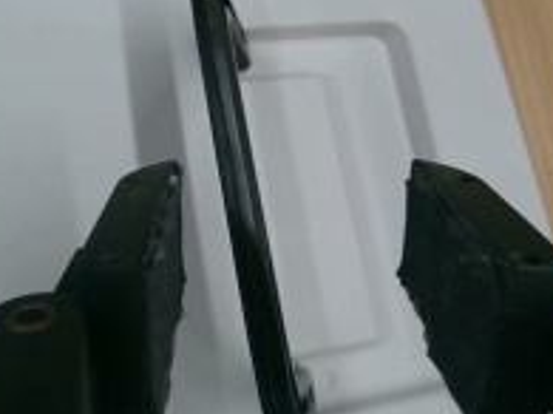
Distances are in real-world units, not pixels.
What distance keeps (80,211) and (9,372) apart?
0.107 m

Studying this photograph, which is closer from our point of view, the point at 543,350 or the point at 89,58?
the point at 543,350

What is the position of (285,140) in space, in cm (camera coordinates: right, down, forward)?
(0.2, -2.0, 18.7)

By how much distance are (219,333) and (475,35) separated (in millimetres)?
131

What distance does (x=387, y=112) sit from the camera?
199 millimetres

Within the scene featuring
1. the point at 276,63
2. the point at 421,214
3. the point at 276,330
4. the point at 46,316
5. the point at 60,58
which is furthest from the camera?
the point at 276,63

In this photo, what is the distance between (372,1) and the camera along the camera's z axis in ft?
0.660

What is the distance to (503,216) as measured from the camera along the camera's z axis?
3.32 inches

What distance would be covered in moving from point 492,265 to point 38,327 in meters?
0.053

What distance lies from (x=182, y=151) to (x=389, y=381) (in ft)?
0.284

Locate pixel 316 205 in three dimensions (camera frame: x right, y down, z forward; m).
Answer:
(0.012, -0.001, 0.185)

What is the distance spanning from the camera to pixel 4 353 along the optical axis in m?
0.062

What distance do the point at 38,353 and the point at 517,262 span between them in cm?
5.4

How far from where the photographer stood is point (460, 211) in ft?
0.283

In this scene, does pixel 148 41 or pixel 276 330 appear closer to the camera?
pixel 276 330

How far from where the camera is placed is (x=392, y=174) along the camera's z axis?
0.195 metres

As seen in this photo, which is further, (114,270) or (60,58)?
(60,58)

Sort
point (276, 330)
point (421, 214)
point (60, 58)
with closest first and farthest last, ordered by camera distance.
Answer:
point (421, 214) → point (276, 330) → point (60, 58)

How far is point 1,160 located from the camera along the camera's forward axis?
0.159 meters

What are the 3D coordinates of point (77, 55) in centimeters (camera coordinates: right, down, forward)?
(-5.6, -4.3, 17.0)

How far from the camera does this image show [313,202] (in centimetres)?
18.5

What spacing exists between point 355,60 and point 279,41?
0.086 ft

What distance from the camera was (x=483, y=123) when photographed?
203 mm
